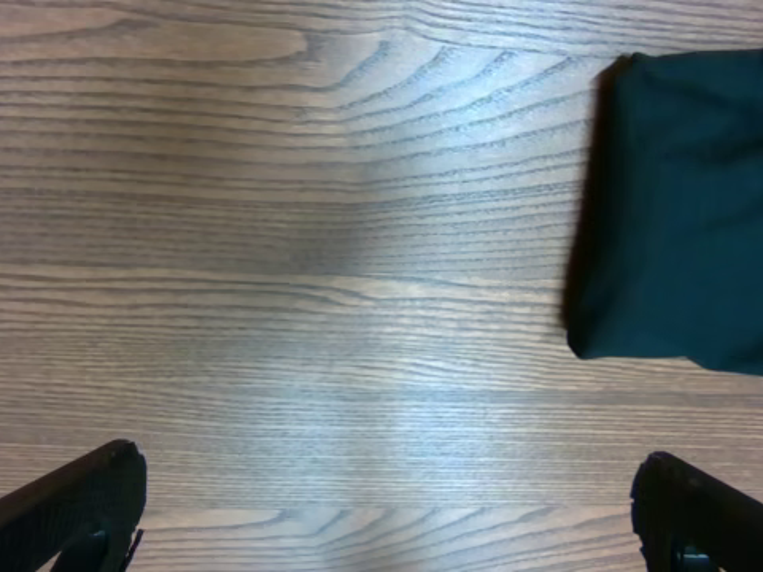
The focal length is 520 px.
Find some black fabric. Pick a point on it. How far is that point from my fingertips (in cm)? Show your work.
Where the fingertips would meet: at (387, 470), depth: about 9.5 cm
Black fabric: at (735, 262), depth: about 30.5 cm
Forward = object depth - fingertip depth = 30.5 - 9.5 = 21.0 cm
Right of the fingertips: about 20.5 cm
Down from the fingertips: about -4.8 cm
Distance = sqrt(forward^2 + right^2 + down^2) = sqrt(21.0^2 + 20.5^2 + (-4.8)^2) = 29.7 cm
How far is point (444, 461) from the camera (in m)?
0.335
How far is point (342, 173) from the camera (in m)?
0.270
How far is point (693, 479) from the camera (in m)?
0.079
